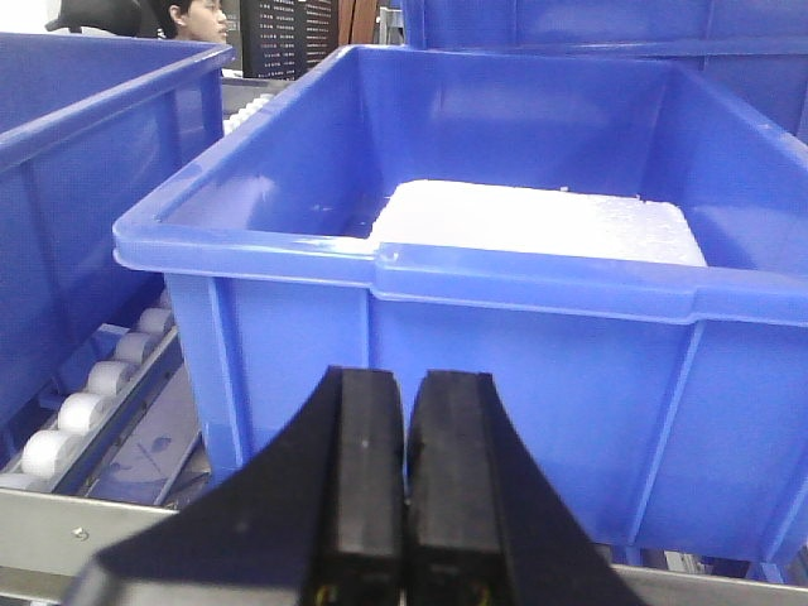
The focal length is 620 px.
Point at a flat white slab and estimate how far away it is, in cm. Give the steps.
Location: (543, 221)
Opposite edges: (382, 211), (692, 232)
Size in pixels = sqrt((692 - 382)^2 + (232 - 211)^2) = 311 px
True size ≈ 24.0 cm
Depth = focal length * true size / size in pixels = 620 * 24.0 / 311 = 47.8 cm
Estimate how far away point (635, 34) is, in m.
0.63
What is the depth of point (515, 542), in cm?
7.2
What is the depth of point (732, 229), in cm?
42.5
